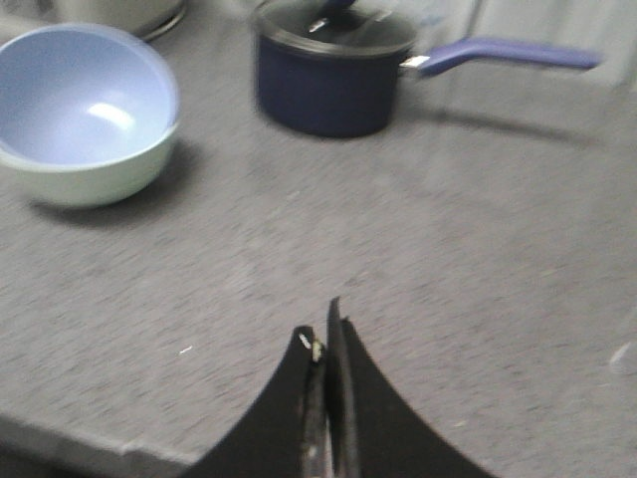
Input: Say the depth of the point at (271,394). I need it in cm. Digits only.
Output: 8.3
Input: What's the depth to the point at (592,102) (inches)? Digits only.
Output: 25.5
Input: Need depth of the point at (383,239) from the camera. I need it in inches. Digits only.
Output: 15.4
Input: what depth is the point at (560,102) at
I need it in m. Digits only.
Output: 0.637
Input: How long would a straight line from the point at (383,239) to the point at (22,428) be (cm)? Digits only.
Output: 26.4
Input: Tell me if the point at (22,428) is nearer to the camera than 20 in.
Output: yes
